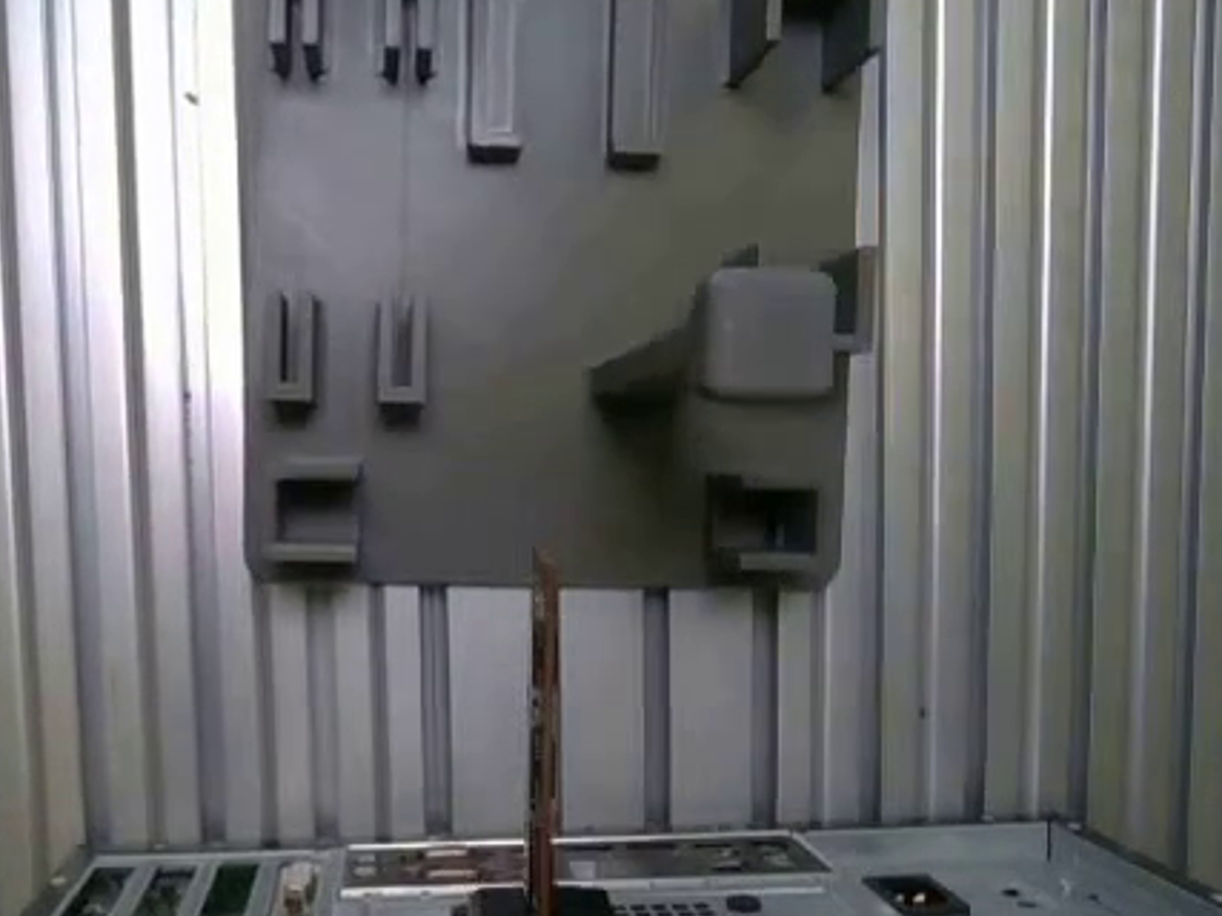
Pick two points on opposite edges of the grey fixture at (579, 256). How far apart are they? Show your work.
True span: about 20.1 cm
Endpoints: (243, 249), (876, 263)
Apparent span = sqrt((876 - 243)^2 + (263 - 249)^2) = 633 px
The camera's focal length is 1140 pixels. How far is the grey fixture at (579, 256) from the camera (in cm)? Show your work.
Distance = focal length * true span / apparent span = 1140 * 20.1 / 633 = 36.2 cm
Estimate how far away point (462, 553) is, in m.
0.386
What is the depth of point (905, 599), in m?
0.403
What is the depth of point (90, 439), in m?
0.379
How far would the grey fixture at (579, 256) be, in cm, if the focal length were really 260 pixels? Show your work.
Distance = focal length * true span / apparent span = 260 * 20.1 / 633 = 8.3 cm
